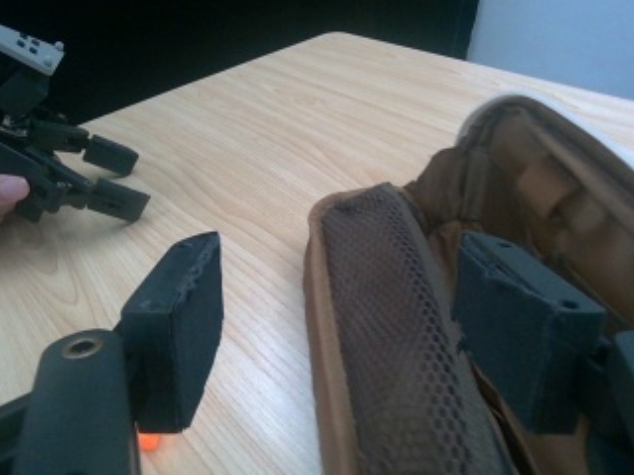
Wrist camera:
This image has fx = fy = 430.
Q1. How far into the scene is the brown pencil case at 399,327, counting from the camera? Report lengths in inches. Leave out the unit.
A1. 7.1

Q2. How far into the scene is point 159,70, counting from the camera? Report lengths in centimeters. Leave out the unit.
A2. 67.1

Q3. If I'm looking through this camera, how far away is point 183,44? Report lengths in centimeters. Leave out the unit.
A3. 68.2

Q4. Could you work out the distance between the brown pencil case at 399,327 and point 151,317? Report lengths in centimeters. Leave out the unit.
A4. 13.1

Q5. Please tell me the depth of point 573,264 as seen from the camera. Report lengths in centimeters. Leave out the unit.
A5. 17.4

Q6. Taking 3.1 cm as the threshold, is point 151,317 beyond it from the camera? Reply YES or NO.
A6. YES

